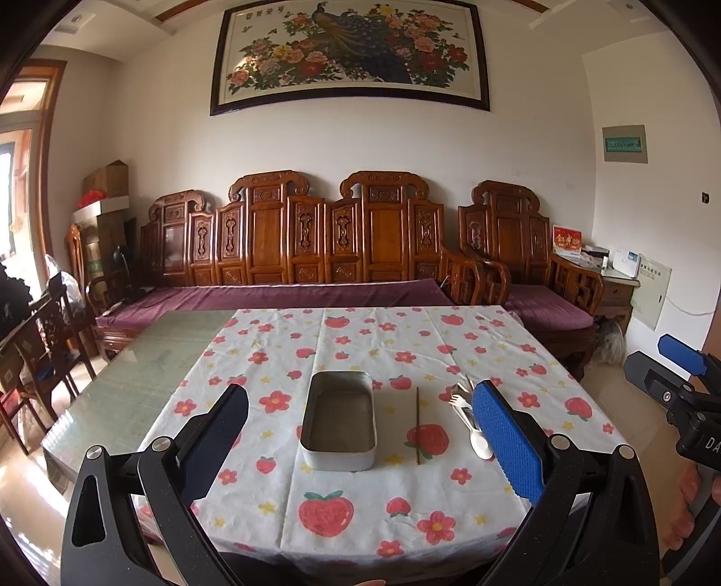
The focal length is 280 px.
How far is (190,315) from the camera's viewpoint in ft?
3.057

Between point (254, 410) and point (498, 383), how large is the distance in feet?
1.810

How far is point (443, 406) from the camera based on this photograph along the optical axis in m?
0.532

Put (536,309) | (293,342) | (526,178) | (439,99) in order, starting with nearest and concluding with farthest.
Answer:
(293,342) → (536,309) → (439,99) → (526,178)

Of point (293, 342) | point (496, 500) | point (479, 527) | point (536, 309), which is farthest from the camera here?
point (536, 309)

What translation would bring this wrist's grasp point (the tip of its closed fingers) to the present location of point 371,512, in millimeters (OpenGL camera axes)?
(16, -264, -192)

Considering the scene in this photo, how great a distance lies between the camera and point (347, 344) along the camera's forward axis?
76.8 centimetres

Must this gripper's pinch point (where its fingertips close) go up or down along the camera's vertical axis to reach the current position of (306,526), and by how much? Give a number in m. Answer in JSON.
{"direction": "down", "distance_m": 0.277}

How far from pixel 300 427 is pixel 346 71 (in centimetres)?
181.6

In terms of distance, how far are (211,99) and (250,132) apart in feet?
1.431

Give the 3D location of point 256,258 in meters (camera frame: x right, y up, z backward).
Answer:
(-0.625, 0.295, -1.579)

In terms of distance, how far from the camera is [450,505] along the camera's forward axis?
0.324 meters

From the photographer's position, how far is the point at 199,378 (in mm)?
595

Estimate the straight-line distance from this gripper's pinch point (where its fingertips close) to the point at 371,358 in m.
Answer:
0.579

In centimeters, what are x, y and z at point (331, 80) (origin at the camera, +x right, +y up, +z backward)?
(-17.3, 137.0, -125.4)

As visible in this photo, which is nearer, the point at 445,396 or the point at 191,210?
the point at 445,396

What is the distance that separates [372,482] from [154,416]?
484 mm

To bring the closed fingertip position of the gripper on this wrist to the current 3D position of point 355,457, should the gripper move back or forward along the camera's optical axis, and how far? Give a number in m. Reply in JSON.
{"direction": "forward", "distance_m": 0.246}

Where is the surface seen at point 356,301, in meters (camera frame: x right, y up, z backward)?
(-0.016, 0.024, -1.321)

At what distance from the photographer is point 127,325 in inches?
42.97

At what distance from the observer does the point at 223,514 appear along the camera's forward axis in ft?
0.959

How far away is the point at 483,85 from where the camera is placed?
1.232m

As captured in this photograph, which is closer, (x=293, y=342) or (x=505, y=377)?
(x=505, y=377)

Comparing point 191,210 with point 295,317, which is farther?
point 191,210

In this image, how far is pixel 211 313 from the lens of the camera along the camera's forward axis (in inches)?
37.30

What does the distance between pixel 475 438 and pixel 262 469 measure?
1.219ft

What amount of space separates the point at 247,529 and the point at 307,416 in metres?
0.235
